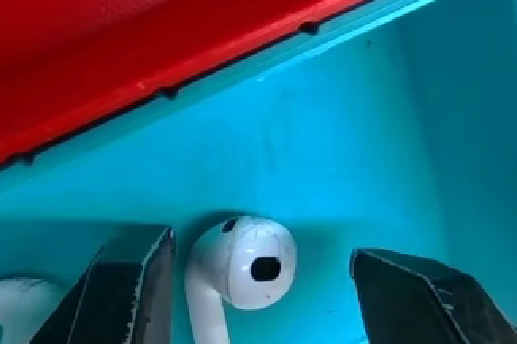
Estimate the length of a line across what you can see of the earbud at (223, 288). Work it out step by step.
Real span ≈ 2.3 cm
Edge pixels: (192, 327), (277, 222)
Span in pixels = √((277 - 192)² + (327 - 222)²) = 135 px
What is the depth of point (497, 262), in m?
0.095
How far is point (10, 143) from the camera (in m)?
0.066
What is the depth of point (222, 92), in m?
0.068
